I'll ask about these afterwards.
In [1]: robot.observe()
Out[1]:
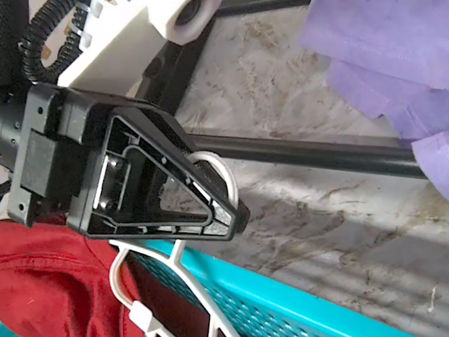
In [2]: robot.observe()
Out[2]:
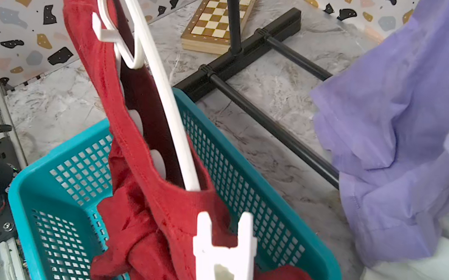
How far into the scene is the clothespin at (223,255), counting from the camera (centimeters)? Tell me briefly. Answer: Estimated at 10.0 centimetres.
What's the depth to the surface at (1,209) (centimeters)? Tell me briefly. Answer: Around 45.3 centimetres.
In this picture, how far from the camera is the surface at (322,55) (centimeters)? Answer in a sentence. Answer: It's roughly 62.3 centimetres from the lens.
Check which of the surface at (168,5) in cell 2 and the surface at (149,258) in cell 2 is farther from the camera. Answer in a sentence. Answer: The surface at (168,5) in cell 2 is farther.
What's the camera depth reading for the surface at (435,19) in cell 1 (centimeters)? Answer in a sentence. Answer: It's about 33.0 centimetres away.
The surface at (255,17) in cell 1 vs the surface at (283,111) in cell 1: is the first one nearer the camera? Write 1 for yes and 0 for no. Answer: 0
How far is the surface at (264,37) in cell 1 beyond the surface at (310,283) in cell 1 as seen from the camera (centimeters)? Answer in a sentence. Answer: I'd say 16.7 centimetres.
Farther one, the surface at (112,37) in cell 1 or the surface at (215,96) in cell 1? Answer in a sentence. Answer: The farther one is the surface at (215,96) in cell 1.
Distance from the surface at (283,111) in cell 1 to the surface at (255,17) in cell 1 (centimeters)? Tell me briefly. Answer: Around 13.9 centimetres, point to point.
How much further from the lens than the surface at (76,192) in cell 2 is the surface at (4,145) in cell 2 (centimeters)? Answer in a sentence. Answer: My estimate is 9.8 centimetres.
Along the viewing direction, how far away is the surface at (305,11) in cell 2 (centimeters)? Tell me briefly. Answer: 71.5 centimetres from the camera.
